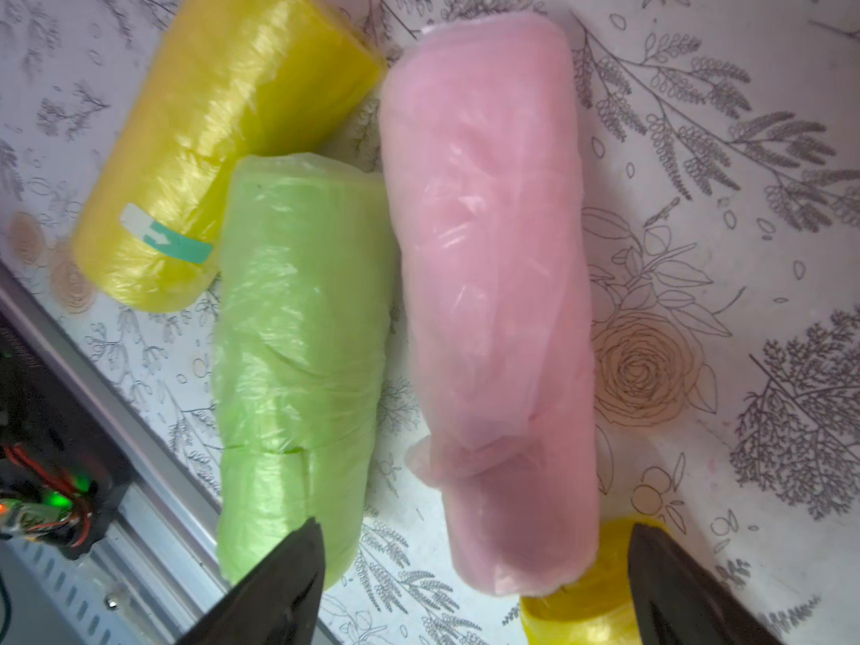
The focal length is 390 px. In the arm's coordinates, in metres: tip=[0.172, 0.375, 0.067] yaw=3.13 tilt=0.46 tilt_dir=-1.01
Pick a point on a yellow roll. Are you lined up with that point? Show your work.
Yellow roll: pixel (577, 623)
Going straight down, the gripper lands at: (483, 533)
Offset right in the image ≈ 0.025 m
Offset up in the image ≈ -0.028 m
Image right, in the arm's axes = (cos(yaw), sin(yaw)) = (cos(3.13), sin(3.13)) = (-1.000, 0.012)
Image up, in the arm's axes = (-sin(yaw), cos(yaw)) = (-0.012, -1.000)
Move = offset right · image right + offset up · image up = 0.025 · (-1.000, 0.012) + (-0.028) · (-0.012, -1.000) = (-0.025, 0.028) m
New position = tip + move = (0.172, 0.375) + (-0.025, 0.028) = (0.147, 0.403) m
Length of the move = √((-0.025)² + 0.028²) = 0.038 m
Lined up (within 0.02 m)? 0.038 ≥ 0.02, so no
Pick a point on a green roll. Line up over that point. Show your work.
Green roll: pixel (299, 356)
Going straight down, the gripper lands at: (483, 533)
Offset right in the image ≈ -0.059 m
Offset up in the image ≈ 0.042 m
Image right, in the arm's axes = (cos(yaw), sin(yaw)) = (cos(3.13), sin(3.13)) = (-1.000, 0.012)
Image up, in the arm's axes = (-sin(yaw), cos(yaw)) = (-0.012, -1.000)
Move = offset right · image right + offset up · image up = -0.059 · (-1.000, 0.012) + 0.042 · (-0.012, -1.000) = (0.058, -0.043) m
New position = tip + move = (0.172, 0.375) + (0.058, -0.043) = (0.230, 0.332) m
Length of the move = √(0.058² + (-0.043)²) = 0.072 m
Lined up already (within 0.02 m)? 0.072 ≥ 0.02, so no
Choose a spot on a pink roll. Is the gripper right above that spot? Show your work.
Pink roll: pixel (488, 296)
Going straight down, the gripper lands at: (483, 533)
Offset right in the image ≈ 0.001 m
Offset up in the image ≈ 0.060 m
Image right, in the arm's axes = (cos(yaw), sin(yaw)) = (cos(3.13), sin(3.13)) = (-1.000, 0.012)
Image up, in the arm's axes = (-sin(yaw), cos(yaw)) = (-0.012, -1.000)
Move = offset right · image right + offset up · image up = 0.001 · (-1.000, 0.012) + 0.060 · (-0.012, -1.000) = (-0.002, -0.060) m
New position = tip + move = (0.172, 0.375) + (-0.002, -0.060) = (0.170, 0.315) m
Length of the move = √((-0.002)² + (-0.060)²) = 0.060 m
Lined up (within 0.02 m)? 0.060 ≥ 0.02, so no
